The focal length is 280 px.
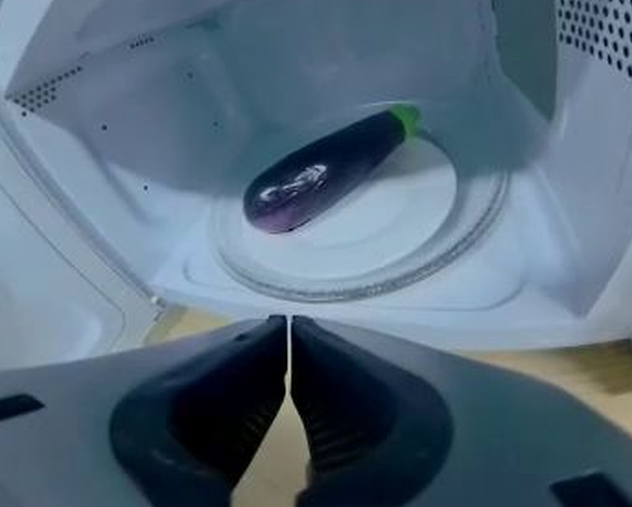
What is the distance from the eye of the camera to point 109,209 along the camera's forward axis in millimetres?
180

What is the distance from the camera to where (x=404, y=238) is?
16.6 centimetres

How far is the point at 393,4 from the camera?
0.604 feet

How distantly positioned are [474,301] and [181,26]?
1.084 feet

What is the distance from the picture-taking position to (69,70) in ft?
0.390

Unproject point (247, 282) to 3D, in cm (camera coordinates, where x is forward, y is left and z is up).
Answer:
(19.1, 4.6, -2.1)

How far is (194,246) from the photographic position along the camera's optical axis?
23.6 cm

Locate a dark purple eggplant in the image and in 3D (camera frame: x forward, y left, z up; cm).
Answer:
[330,170], at (17.5, -1.0, 5.3)

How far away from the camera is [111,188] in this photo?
18.1 cm

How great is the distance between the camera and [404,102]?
0.861 ft

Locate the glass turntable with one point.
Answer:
[441, 233]

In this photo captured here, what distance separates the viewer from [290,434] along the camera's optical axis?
168 mm

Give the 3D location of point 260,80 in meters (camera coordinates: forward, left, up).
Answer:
(0.285, 0.065, 0.206)

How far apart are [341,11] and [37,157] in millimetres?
287

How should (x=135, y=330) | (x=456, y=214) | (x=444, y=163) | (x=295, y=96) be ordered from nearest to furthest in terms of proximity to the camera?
(x=456, y=214)
(x=444, y=163)
(x=135, y=330)
(x=295, y=96)

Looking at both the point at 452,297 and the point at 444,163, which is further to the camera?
the point at 444,163

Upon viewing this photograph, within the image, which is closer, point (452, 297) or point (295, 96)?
point (452, 297)

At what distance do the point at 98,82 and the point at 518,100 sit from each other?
312 millimetres

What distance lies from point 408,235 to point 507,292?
63mm
